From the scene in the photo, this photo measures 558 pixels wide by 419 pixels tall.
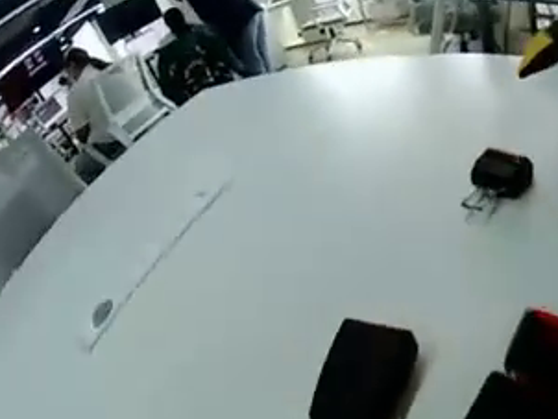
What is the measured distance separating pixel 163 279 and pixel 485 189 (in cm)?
35.7

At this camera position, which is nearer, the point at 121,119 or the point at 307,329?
the point at 307,329

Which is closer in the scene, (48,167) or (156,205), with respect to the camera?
(156,205)

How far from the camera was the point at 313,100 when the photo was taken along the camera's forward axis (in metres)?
0.691

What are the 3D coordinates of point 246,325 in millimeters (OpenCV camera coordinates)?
(-29, 98, 326)

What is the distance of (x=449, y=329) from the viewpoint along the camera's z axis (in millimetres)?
240

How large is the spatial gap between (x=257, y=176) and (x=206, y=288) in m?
0.193

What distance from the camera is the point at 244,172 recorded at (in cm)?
55.8

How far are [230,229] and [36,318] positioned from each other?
39.2 cm

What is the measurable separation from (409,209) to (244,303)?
0.175m

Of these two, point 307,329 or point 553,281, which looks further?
point 307,329

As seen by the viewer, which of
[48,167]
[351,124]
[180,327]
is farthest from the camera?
[48,167]

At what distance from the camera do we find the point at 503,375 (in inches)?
6.69

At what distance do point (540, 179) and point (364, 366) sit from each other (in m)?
0.255

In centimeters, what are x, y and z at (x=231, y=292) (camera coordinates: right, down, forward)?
(-4.6, 7.7, 36.7)

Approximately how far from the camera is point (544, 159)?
33.6 cm

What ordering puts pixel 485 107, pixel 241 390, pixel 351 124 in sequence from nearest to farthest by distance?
pixel 241 390 → pixel 485 107 → pixel 351 124

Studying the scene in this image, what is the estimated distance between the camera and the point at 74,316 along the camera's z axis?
0.482 meters

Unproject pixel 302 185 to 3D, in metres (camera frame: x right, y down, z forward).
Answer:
(0.027, -0.028, 0.464)

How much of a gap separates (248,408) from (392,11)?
4199 millimetres

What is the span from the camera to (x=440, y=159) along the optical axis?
39.8 cm

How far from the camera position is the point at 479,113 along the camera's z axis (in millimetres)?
450

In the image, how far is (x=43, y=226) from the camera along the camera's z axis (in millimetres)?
900
